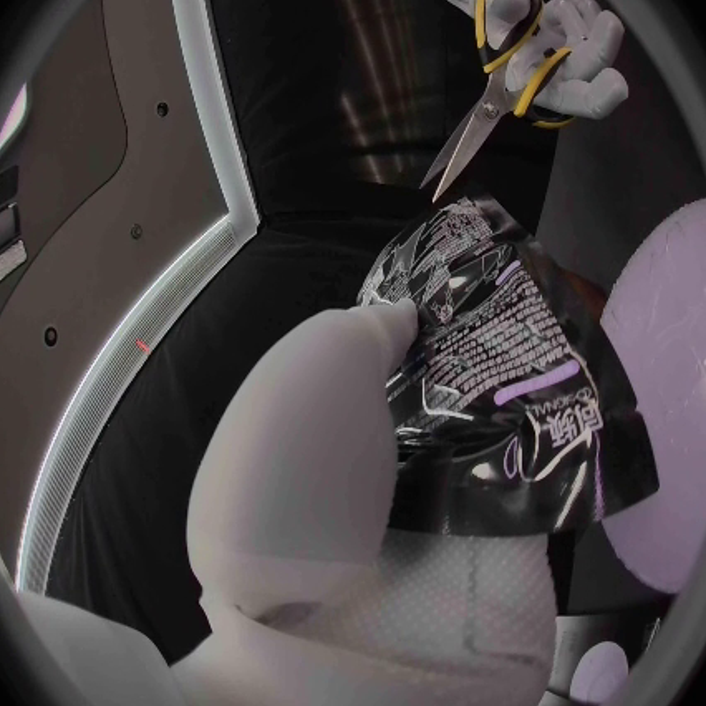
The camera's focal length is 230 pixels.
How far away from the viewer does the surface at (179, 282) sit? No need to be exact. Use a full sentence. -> The depth of the surface at (179, 282) is 110 cm.
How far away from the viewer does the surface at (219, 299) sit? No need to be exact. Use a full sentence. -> The depth of the surface at (219, 299) is 116 cm.
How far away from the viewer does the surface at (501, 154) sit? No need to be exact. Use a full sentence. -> The depth of the surface at (501, 154) is 75 cm.
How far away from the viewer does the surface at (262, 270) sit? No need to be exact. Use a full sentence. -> The depth of the surface at (262, 270) is 123 cm.
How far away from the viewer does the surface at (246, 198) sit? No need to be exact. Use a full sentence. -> The depth of the surface at (246, 198) is 133 cm.
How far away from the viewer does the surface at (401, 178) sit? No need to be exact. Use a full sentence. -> The depth of the surface at (401, 178) is 106 cm.
